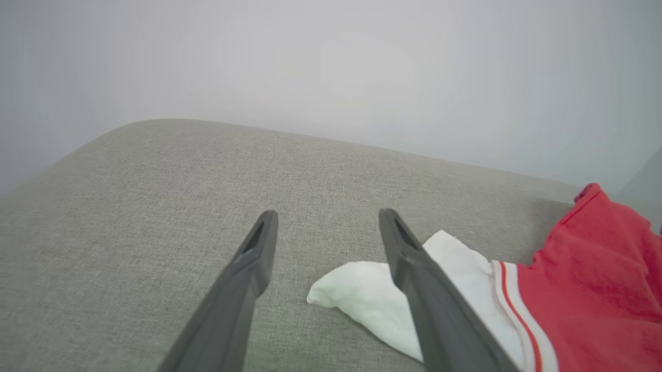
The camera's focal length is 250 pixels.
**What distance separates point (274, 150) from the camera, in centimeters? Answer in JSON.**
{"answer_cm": 33.0}

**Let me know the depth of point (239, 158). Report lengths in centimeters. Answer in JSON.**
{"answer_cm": 30.0}

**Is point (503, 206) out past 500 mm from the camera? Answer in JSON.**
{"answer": false}

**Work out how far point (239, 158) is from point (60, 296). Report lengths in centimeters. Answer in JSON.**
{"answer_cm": 18.9}

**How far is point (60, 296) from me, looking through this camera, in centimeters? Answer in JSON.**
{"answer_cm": 15.1}

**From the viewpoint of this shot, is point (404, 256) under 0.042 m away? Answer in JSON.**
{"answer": false}

